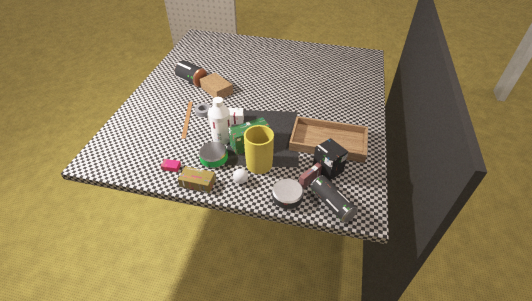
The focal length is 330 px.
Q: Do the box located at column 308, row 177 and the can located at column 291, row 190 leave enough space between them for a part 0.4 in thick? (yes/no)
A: No.
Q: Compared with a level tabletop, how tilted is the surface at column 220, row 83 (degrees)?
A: 0°.
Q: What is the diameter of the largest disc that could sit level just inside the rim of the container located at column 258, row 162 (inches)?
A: 2.9 in.
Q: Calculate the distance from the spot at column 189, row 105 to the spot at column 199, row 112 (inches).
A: 3.2 in.
